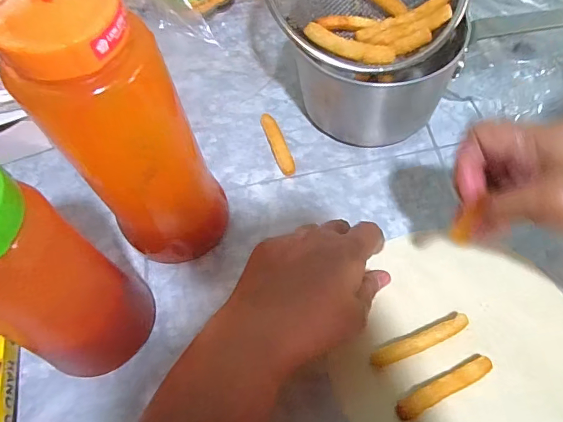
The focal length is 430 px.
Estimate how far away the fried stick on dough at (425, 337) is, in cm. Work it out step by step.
Endpoints: (369, 363), (467, 318)
Real size ≈ 7.8 cm
Apparent size = √((467 - 369)² + (363 - 318)²) = 108 px
Distance = focal length × real size / apparent size = 430 × 7.8 / 108 = 31.1 cm
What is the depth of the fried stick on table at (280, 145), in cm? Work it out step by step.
Endpoints: (265, 113), (291, 176)
Real size ≈ 6.5 cm
Apparent size = √((291 - 265)² + (176 - 113)²) = 68 px
Distance = focal length × real size / apparent size = 430 × 6.5 / 68 = 41.1 cm
